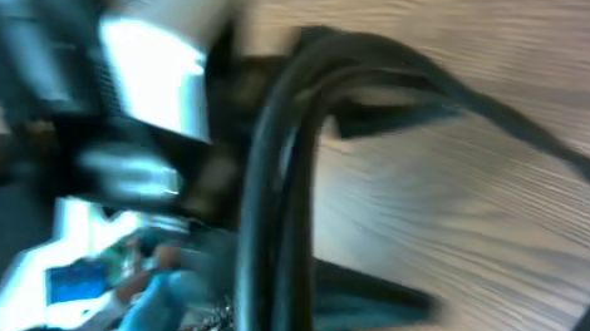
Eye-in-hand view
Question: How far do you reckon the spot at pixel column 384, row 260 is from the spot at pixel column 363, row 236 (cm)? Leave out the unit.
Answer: 4.1

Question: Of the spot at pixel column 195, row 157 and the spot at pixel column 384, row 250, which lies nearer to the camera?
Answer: spot at pixel column 195, row 157

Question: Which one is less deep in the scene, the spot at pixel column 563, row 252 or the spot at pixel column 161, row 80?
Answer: spot at pixel column 161, row 80

